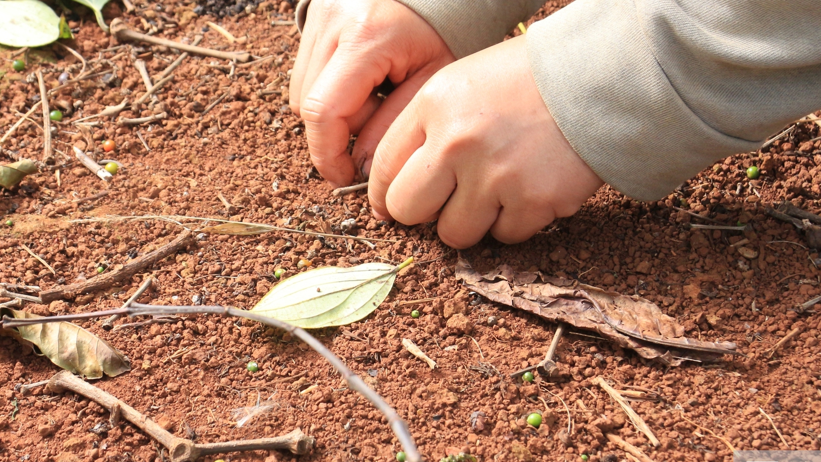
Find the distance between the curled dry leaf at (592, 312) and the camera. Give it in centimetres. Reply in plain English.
Measured from the camera, the curled dry leaf at (592, 312) is 50.2 centimetres away.

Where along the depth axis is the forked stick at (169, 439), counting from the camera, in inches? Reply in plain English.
Looking through the camera, the forked stick at (169, 439) is about 18.1 inches away.

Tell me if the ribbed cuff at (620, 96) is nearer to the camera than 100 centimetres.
yes

